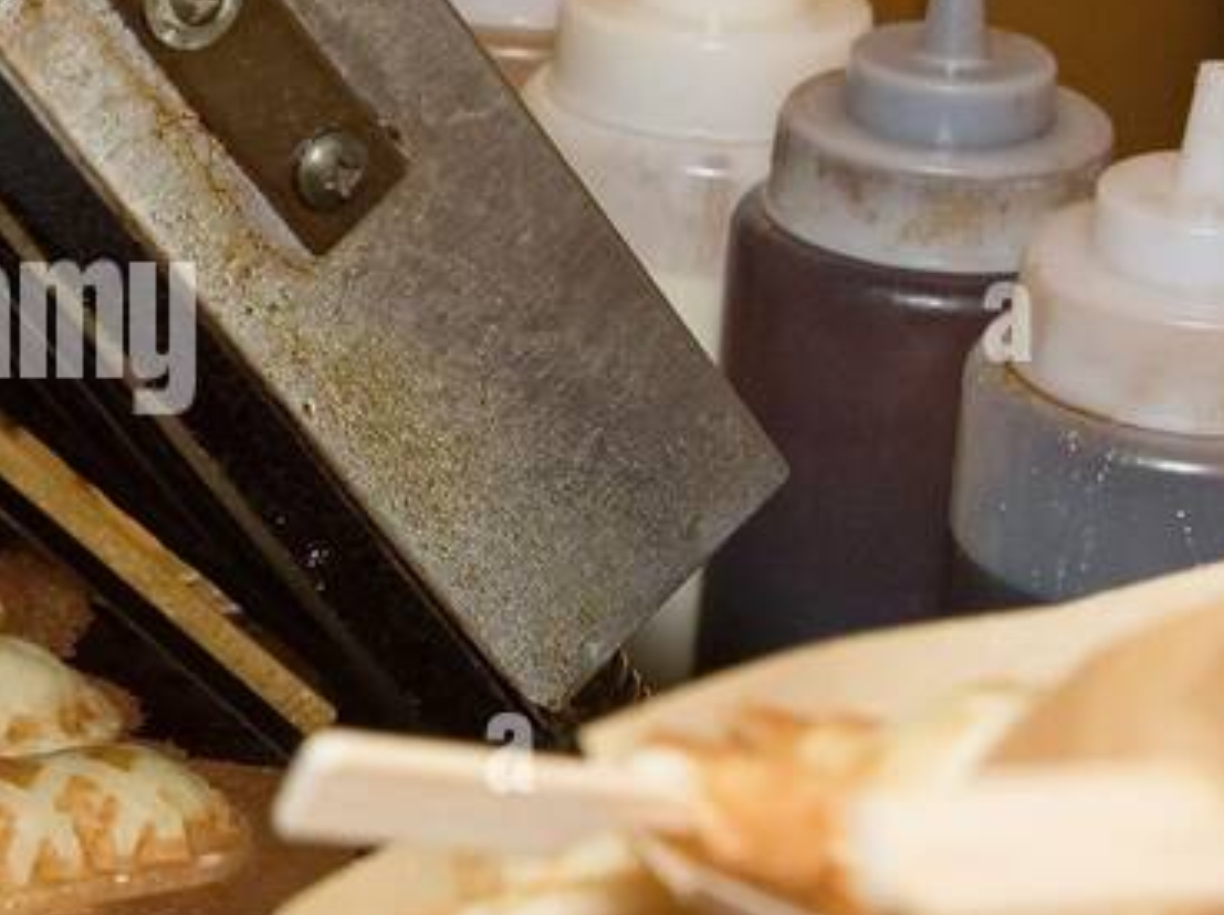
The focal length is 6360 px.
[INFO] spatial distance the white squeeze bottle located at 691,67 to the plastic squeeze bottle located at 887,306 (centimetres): 8
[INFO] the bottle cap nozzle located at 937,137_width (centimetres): 5
